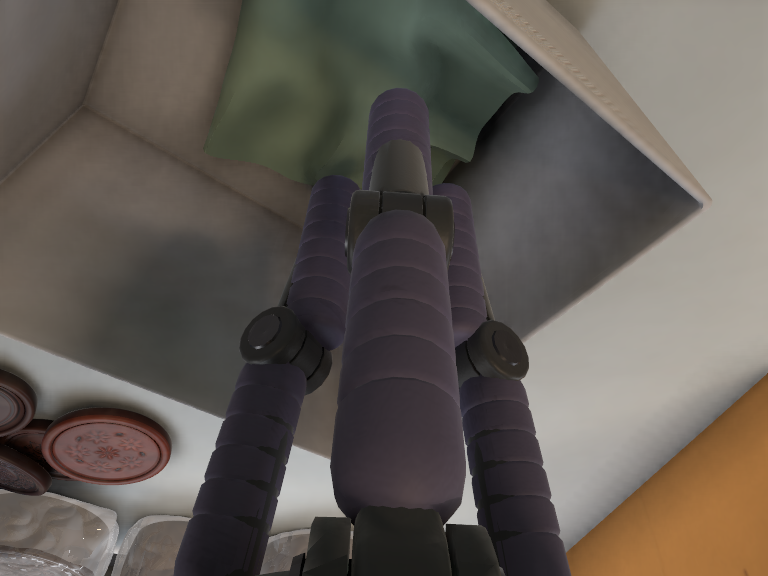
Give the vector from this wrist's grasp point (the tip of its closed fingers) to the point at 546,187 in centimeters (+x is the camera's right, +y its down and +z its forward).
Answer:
(4.7, -0.9, 3.0)

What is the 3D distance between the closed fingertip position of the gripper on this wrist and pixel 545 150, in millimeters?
68

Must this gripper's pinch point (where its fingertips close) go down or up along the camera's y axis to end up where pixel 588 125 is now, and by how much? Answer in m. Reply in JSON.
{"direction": "up", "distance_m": 0.027}

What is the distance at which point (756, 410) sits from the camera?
316 millimetres

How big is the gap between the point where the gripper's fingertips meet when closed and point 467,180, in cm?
8.7

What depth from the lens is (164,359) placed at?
16.3cm

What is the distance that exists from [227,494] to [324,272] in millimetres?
48

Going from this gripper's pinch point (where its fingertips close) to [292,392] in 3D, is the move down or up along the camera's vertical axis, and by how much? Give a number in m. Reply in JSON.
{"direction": "down", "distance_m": 0.042}

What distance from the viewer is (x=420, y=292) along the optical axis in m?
0.065

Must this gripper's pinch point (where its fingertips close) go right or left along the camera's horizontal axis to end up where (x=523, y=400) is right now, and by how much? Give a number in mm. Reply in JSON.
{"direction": "right", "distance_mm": 26}

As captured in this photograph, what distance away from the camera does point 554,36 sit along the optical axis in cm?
11.7

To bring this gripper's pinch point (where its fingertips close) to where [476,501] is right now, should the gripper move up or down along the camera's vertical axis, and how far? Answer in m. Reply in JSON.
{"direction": "down", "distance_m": 0.060}

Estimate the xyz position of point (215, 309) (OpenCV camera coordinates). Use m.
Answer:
(-0.059, 0.008, 0.187)

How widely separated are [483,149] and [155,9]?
12.9 centimetres

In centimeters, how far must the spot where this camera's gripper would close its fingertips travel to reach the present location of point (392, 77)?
6.6

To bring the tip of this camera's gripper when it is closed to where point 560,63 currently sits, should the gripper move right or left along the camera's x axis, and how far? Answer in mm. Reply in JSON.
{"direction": "right", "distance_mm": 29}

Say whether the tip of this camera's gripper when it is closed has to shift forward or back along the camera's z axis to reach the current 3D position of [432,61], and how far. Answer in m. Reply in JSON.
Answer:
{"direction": "forward", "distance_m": 0.049}

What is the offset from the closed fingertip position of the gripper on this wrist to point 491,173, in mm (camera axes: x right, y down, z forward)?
(37, -21, 64)

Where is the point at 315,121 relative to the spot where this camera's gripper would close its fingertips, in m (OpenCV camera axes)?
(-0.028, -0.042, 0.071)

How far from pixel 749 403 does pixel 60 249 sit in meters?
0.368
